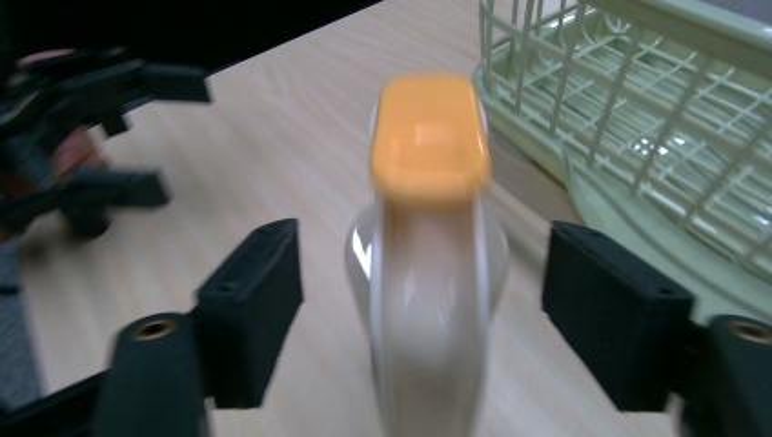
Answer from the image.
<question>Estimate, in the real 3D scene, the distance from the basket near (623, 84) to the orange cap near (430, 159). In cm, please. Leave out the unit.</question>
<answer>15.8</answer>
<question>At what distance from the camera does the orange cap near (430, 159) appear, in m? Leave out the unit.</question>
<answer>0.083</answer>
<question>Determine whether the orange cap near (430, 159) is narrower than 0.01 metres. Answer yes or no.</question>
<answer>No.</answer>
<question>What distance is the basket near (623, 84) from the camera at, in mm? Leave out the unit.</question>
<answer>189</answer>
